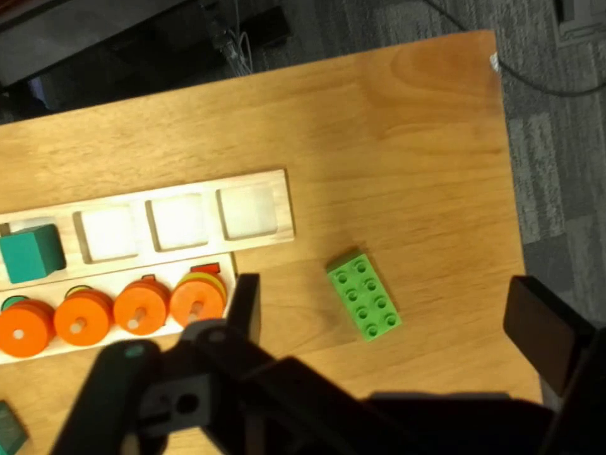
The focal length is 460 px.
Q1. Please tell me how long the studded brick at (363, 296) is. A rough figure will do.
A1. 3 inches.

Q2. Which of these is closer to the viewer: the tabletop at (428, 139) or the green block at (29, 254)?
A2. The green block, I think.

Q3. Please compute the straight-line distance between the wooden pallet at (177, 220) and the studded brick at (363, 296). A rough figure will do.
A3. Somewhere around 6 inches.

Q4. Along the viewing direction, how far away is the wooden pallet at (177, 220)? A rough figure will do.
A4. It's 13 inches away.

